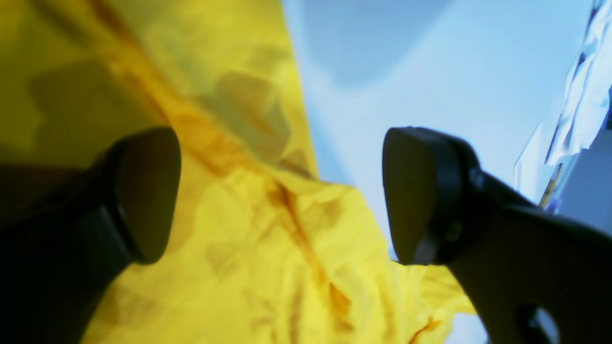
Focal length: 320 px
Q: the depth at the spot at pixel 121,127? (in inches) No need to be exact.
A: About 4 inches.
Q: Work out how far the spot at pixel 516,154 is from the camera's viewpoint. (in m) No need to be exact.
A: About 0.44 metres.
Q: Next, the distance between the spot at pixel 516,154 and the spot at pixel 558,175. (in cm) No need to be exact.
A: About 36 centimetres.
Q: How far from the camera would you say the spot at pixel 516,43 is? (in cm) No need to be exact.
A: About 34 centimetres.
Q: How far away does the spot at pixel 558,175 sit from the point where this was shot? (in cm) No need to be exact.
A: About 70 centimetres.
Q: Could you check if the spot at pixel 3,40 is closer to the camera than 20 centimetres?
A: Yep.
